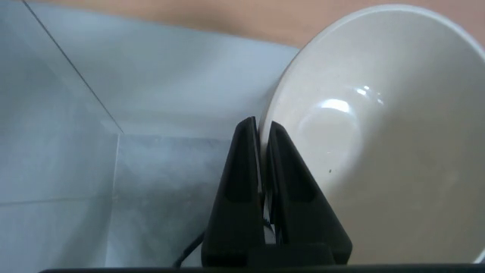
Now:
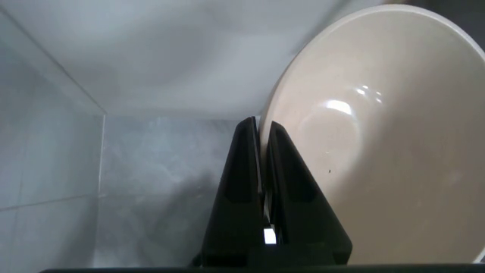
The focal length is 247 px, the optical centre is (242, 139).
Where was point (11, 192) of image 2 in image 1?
[60, 193]
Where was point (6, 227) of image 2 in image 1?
[56, 217]
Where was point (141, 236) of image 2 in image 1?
[145, 233]
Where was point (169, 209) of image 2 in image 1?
[169, 212]
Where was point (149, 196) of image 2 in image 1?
[153, 200]
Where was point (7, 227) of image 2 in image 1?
[56, 217]
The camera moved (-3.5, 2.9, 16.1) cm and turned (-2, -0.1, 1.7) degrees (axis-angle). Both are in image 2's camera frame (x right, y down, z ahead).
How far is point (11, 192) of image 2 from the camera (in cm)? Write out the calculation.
Match in image 1: (60, 193)
Lens distortion: small
With the camera's turn undone = (60, 193) rotated by (2, 0.1, -1.7) degrees = (64, 189)
Parallax in x = 64 − 11 = 53 px
Pixels from centre = 64 − 242 = -178 px
Depth = (focal length × move right − pixels from centre × move ahead) / parallax = (247 × (-3.5) − (-178) × 16.1) / 53 = (-864.5 − (-2865.8)) / 53 = 2001.3 / 53 = 37.8 cm
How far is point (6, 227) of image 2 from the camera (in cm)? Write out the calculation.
Match in image 1: (56, 217)
Lens distortion: small
With the camera's turn undone = (56, 217) rotated by (2, 0.1, -1.7) degrees = (61, 213)
Parallax in x = 61 − 6 = 55 px
Pixels from centre = 61 − 242 = -181 px
Depth = (focal length × move right − pixels from centre × move ahead) / parallax = (247 × (-3.5) − (-181) × 16.1) / 55 = (-864.5 − (-2914.1)) / 55 = 2049.6 / 55 = 37.3 cm
